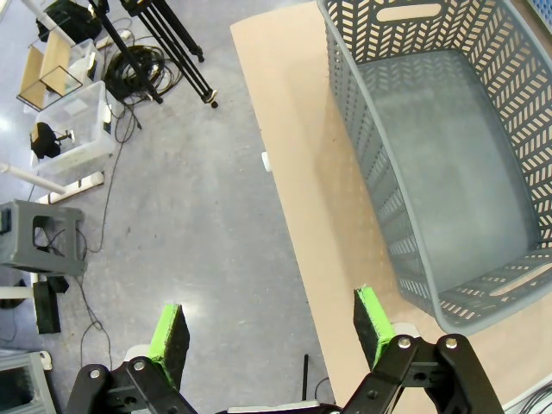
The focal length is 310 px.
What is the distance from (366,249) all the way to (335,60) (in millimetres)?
190

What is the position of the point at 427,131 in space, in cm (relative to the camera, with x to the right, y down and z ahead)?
(17.3, -9.0, 32.0)

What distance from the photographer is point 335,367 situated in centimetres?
29.3

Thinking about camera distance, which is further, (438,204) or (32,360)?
(32,360)

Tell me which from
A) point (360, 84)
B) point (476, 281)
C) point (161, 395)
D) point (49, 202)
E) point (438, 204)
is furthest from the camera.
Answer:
point (49, 202)

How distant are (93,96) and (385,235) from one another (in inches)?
66.00

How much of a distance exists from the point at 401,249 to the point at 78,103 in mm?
1772

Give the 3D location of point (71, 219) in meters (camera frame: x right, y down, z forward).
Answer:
(-0.984, 0.046, 1.278)

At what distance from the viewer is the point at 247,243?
1.226 metres

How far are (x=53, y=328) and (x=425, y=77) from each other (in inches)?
70.14

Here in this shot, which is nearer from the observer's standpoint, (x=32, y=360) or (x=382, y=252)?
(x=382, y=252)

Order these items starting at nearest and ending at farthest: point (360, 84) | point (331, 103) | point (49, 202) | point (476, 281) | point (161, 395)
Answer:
point (161, 395), point (360, 84), point (476, 281), point (331, 103), point (49, 202)

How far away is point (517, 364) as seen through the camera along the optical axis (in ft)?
0.846

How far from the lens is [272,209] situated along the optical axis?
1.237 meters

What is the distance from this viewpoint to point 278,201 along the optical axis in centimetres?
124.1

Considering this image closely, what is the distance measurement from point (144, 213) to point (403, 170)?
124.0cm

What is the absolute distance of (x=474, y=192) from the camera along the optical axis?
30.2 cm

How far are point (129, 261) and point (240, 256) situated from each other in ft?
1.717

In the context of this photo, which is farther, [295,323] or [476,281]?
[295,323]

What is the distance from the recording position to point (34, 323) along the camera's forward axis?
1319 mm

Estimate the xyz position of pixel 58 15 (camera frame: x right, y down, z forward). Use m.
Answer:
(-1.295, -1.156, 1.261)

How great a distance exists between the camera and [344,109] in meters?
0.311

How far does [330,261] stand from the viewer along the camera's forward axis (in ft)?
1.030
